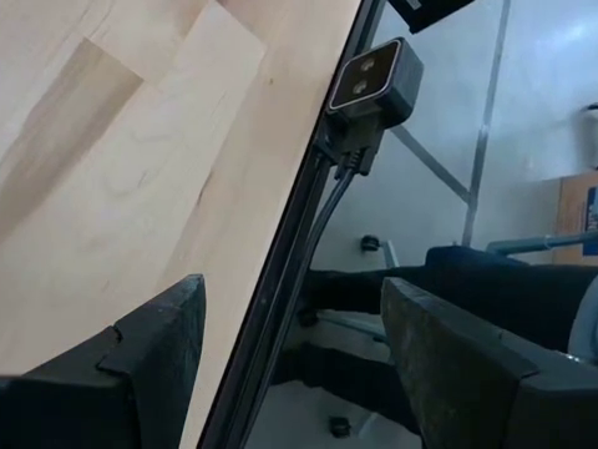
(1) Note to self: check how much farther the surface at (298, 413) is from the camera than the surface at (133, 119).
(1) 541 mm
(2) 2023 mm
(3) 3911 mm
(4) 1046 mm
Solution: 4
(2) which is nearer, the surface at (470, 201) or the surface at (186, 213)
(1) the surface at (186, 213)
(2) the surface at (470, 201)
Solution: 1
(3) Distance of the surface at (374, 125) from the lens?
(1) 239 mm
(2) 445 mm
(3) 828 mm
Solution: 1
(4) Looking at this photo, would you say the surface at (581, 142) is nearer to the camera than the surface at (229, 173)?
(1) Yes
(2) No
Solution: 2
(5) Judging from the image, how far is the surface at (470, 201) from the surface at (581, 142)?
(1) 3109 mm
(2) 1020 mm
(3) 1780 mm
Solution: 3
